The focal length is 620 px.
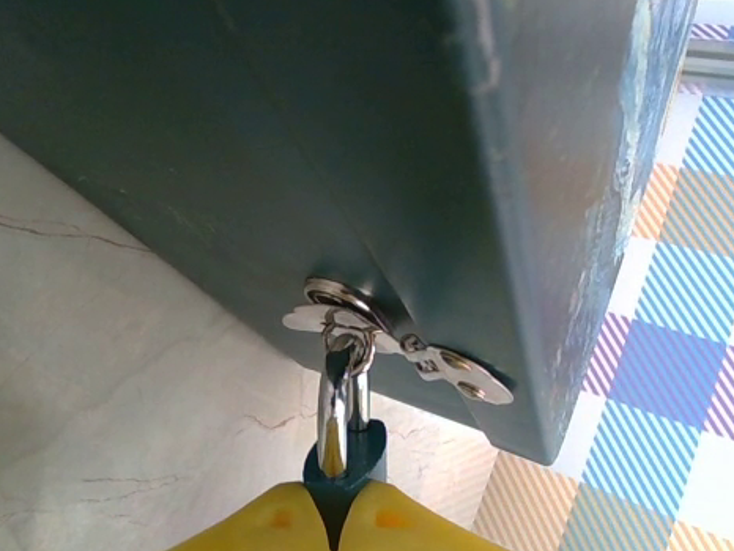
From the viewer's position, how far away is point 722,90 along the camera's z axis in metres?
0.694

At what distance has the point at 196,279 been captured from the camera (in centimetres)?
12.3

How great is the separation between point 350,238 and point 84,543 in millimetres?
98

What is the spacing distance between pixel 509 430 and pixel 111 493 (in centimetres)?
8.6

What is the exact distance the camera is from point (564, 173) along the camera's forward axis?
0.218 ft

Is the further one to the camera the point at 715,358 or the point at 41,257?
the point at 715,358

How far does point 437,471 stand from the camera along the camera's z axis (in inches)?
15.34

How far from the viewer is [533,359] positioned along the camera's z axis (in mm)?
87

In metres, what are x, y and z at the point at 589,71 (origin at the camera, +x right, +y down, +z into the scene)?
(0.022, -0.020, 0.063)

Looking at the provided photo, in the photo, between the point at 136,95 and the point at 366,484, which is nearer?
the point at 136,95

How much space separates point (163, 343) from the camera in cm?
13.0

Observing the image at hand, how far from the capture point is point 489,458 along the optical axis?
548 mm

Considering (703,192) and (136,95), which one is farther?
(703,192)

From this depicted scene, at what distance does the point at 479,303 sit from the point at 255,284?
48 mm

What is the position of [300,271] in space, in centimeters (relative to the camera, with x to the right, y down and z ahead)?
(-1.0, -0.1, 9.0)

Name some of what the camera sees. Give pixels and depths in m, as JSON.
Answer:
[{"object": "teal padlock", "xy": [350, 462], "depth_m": 0.091}]

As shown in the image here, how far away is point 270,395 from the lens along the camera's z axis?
17.7cm

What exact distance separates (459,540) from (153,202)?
61 millimetres
